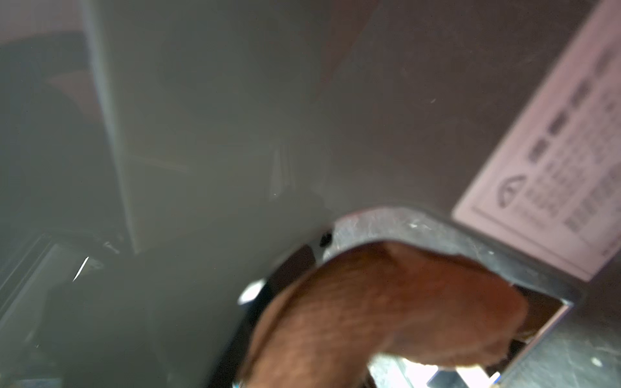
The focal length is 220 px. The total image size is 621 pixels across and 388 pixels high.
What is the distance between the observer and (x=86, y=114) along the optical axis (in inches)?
1.94

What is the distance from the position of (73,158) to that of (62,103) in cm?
1.1

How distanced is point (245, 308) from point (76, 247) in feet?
0.143

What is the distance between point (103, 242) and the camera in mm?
55

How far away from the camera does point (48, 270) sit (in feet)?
0.172

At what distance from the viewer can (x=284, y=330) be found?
0.062 m

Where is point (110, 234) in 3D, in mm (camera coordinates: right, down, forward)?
(-50, 11, 55)

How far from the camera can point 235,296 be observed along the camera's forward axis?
6.2 centimetres

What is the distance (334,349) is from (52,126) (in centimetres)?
8.3

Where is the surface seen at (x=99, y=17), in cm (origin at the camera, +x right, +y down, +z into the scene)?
(-4.4, -3.4, 4.6)

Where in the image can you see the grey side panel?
[235, 134]

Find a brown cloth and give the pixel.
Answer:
(386, 302)

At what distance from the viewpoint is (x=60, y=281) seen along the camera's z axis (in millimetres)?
53

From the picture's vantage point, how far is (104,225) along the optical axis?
0.179 feet

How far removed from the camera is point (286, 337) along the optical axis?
0.062m

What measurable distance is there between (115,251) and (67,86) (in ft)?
0.120
